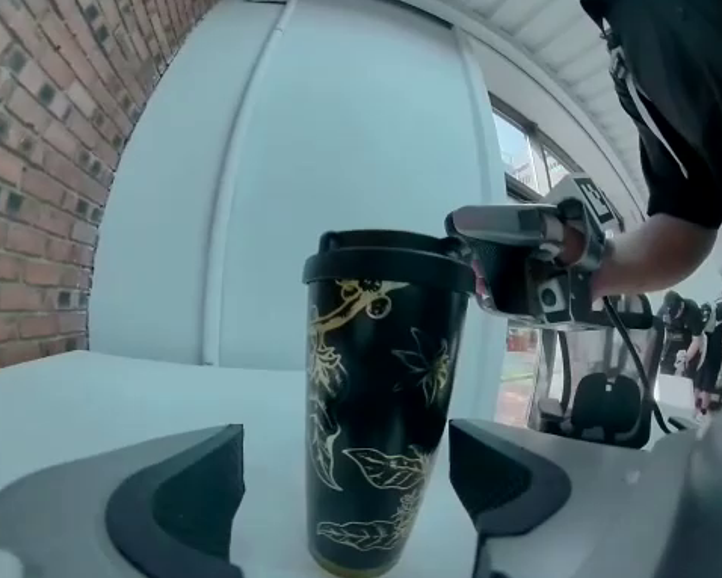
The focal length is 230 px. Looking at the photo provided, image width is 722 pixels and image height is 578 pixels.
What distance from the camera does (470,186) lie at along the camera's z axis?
822 millimetres

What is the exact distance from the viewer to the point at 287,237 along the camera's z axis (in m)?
0.597

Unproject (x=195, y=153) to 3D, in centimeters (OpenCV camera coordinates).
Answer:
(-46.8, -41.0, 52.7)

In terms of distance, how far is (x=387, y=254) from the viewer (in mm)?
94

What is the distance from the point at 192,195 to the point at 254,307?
0.361m

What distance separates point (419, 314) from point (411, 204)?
71.8cm

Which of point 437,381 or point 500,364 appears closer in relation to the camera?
point 437,381

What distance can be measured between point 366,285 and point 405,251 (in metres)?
0.028

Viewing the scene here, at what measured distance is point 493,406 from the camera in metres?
0.750

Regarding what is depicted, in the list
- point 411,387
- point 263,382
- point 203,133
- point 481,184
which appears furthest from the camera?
point 481,184

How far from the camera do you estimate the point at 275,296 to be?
0.576 metres

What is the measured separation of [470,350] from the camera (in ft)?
2.445

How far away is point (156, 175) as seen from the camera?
487 millimetres

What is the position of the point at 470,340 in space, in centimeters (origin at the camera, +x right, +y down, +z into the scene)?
(38.5, 17.3, 75.0)

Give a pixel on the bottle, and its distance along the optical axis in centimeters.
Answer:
(376, 430), 8.1 centimeters

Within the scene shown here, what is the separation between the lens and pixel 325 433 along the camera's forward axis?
8.9cm

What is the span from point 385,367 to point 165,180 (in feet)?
2.548

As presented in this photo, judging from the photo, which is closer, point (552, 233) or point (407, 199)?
point (552, 233)
